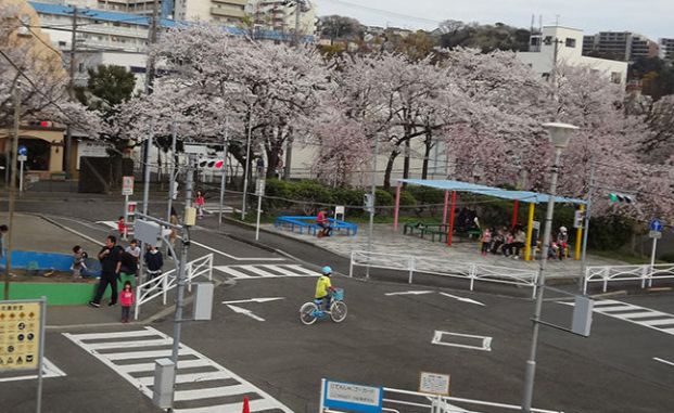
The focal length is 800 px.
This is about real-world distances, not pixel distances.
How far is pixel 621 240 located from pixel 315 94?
19089mm

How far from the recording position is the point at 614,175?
1635 inches

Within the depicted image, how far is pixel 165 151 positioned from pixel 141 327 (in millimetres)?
33702

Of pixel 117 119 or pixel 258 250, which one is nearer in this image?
pixel 258 250

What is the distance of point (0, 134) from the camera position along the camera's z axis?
158 feet

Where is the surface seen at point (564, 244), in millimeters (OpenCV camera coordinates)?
(10935, 1823, 38562)

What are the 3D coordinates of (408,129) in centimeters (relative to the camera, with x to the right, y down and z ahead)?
(460, -495, 5162)

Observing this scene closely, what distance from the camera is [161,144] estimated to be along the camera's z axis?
55.2m

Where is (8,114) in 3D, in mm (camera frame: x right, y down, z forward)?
(-16533, -4638, 40406)

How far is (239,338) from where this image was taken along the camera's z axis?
2027 cm

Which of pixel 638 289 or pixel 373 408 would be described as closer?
pixel 373 408

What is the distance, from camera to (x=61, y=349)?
706 inches

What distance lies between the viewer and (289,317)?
2300cm

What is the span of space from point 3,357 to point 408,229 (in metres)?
31.8

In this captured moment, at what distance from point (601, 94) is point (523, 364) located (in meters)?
32.3

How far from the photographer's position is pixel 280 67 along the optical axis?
4609 cm

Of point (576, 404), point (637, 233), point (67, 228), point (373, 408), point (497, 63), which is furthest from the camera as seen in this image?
point (497, 63)

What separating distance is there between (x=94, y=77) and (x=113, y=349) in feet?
122

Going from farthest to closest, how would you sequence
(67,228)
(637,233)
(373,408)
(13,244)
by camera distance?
(637,233), (67,228), (13,244), (373,408)

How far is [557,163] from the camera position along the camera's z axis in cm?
1407

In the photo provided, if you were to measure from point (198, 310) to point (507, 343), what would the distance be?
10449 mm

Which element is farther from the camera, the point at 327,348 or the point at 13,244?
the point at 13,244

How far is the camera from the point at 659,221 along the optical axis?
3753cm
